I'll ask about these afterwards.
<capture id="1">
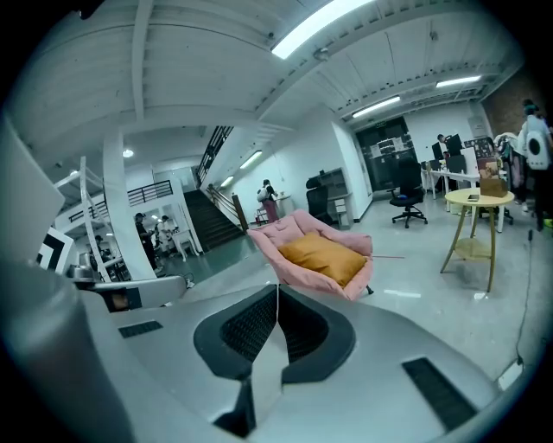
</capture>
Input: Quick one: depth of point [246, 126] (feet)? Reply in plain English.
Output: From the look of it, point [246, 126] is 7.2 ft from the camera.
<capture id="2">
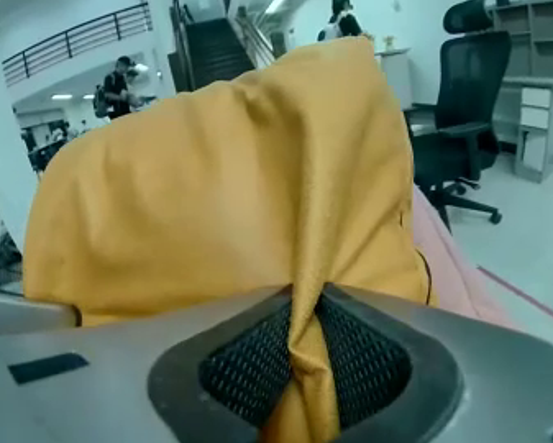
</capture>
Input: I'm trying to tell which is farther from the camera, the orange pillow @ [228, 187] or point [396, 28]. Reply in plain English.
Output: Of the orange pillow @ [228, 187] and point [396, 28], the one with the larger depth is point [396, 28].
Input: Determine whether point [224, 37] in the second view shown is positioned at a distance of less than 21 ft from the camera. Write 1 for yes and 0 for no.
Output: 1
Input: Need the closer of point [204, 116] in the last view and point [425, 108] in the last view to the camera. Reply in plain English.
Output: Of point [204, 116] in the last view and point [425, 108] in the last view, the lower depth value goes to point [204, 116] in the last view.
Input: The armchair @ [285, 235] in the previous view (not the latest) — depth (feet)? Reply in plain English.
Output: From the look of it, the armchair @ [285, 235] in the previous view (not the latest) is 3.4 ft from the camera.
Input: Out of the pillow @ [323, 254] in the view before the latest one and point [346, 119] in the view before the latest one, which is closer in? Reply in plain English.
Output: Looking at the pillow @ [323, 254] in the view before the latest one and point [346, 119] in the view before the latest one, what sits nearer the lens is the pillow @ [323, 254] in the view before the latest one.
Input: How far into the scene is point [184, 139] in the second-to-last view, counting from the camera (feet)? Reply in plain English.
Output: The distance from the camera to point [184, 139] in the second-to-last view is 16.4 ft.
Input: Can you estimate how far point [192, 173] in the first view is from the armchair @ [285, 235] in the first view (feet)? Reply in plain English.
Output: Going straight from the armchair @ [285, 235] in the first view to point [192, 173] in the first view covers 27.3 ft.
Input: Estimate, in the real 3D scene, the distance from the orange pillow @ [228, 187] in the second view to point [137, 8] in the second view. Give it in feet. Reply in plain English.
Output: The real-world distance between the orange pillow @ [228, 187] in the second view and point [137, 8] in the second view is approximately 24.6 ft.
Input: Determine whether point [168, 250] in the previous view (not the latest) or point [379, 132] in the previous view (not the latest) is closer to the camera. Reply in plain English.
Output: Weighing point [168, 250] in the previous view (not the latest) against point [379, 132] in the previous view (not the latest) for camera distance, the nearer is point [379, 132] in the previous view (not the latest).
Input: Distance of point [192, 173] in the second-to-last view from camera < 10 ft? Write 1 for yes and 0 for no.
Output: 0
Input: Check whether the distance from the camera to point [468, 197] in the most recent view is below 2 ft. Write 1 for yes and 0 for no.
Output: 0
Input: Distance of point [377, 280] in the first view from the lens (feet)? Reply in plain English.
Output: The scene depth at point [377, 280] in the first view is 3.4 ft.
